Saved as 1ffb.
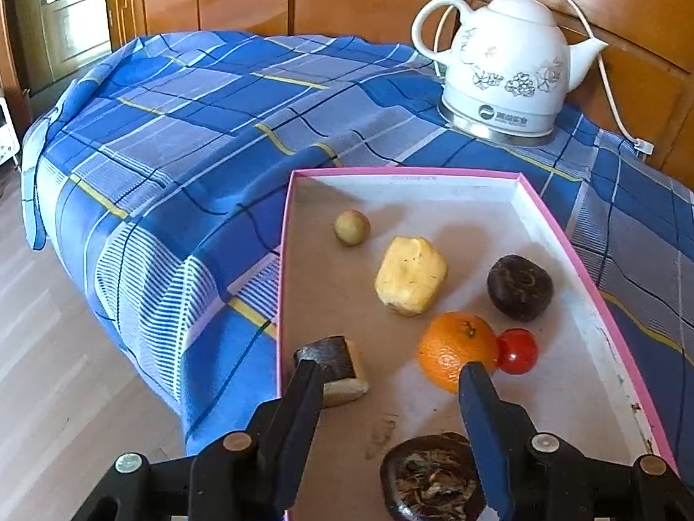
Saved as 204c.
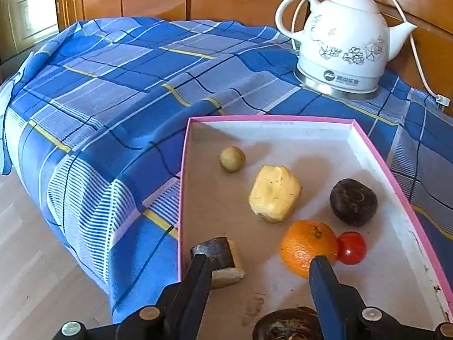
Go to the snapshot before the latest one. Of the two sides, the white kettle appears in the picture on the right.
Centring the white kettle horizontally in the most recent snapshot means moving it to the left.
